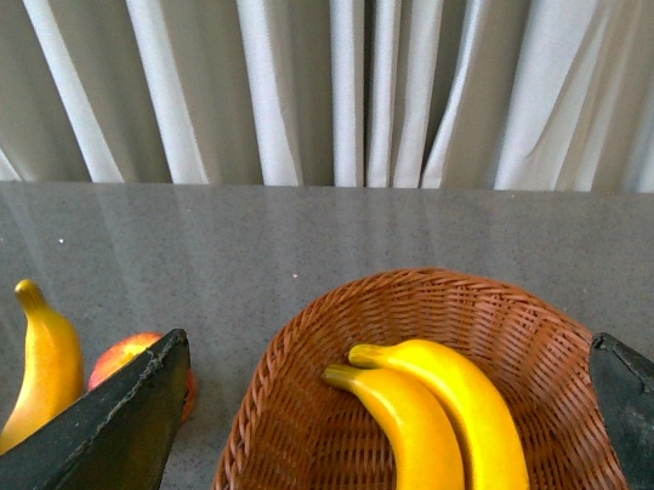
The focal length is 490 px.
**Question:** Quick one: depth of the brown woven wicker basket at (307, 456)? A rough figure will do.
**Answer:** 31 centimetres

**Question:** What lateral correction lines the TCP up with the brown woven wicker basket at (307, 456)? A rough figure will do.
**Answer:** left by 4 centimetres

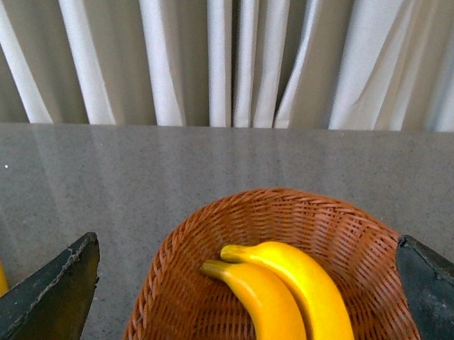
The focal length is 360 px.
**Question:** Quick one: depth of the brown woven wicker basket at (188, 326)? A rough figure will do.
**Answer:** 31 centimetres

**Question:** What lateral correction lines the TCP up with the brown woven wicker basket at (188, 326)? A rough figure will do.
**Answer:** left by 3 centimetres

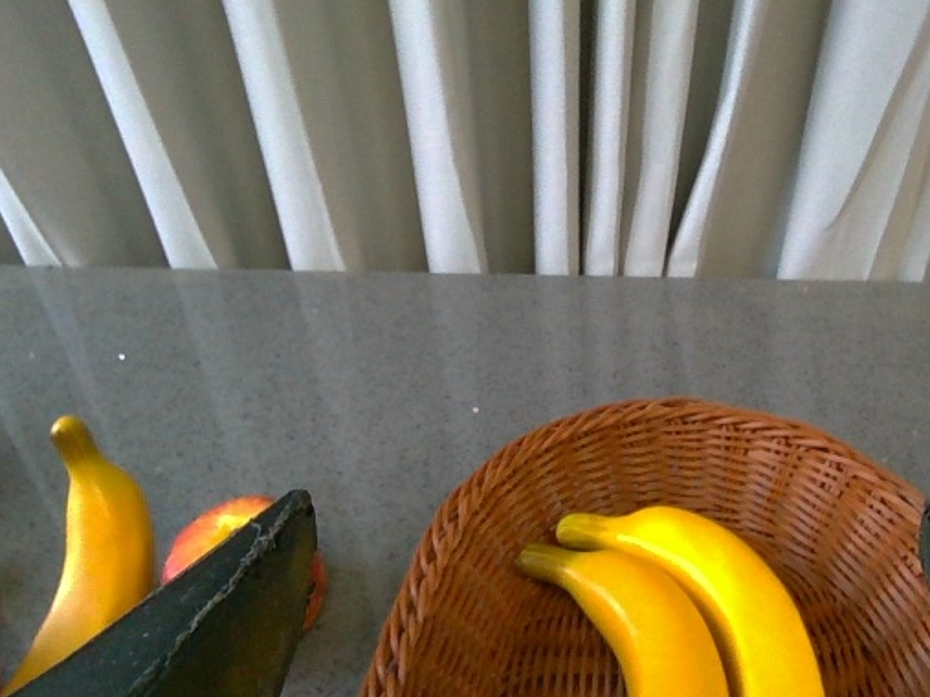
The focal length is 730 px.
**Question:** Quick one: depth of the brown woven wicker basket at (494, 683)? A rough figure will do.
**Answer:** 31 centimetres

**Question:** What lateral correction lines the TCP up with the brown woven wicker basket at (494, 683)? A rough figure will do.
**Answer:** left by 4 centimetres

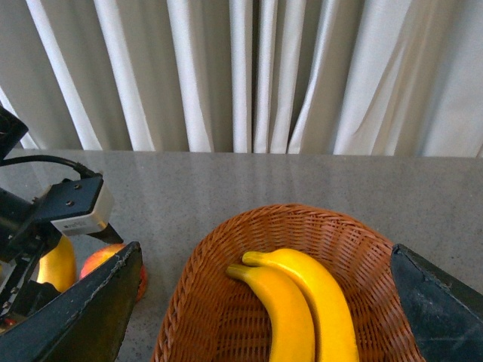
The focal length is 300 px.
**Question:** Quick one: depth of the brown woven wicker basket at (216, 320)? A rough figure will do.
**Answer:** 31 centimetres

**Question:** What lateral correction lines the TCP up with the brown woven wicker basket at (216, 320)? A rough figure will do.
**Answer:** left by 3 centimetres

